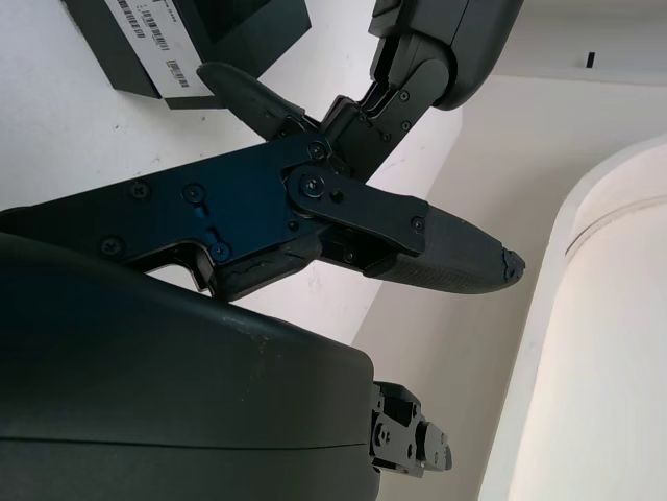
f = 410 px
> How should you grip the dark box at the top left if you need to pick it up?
Gently by opposite sides, without crushing it
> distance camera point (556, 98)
approx. 127 centimeters
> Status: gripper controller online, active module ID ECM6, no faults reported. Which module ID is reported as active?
ECM6
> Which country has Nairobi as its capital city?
Kenya
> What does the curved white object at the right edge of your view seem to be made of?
Smooth, hard plastic
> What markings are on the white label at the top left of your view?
Barcodes and small printed text
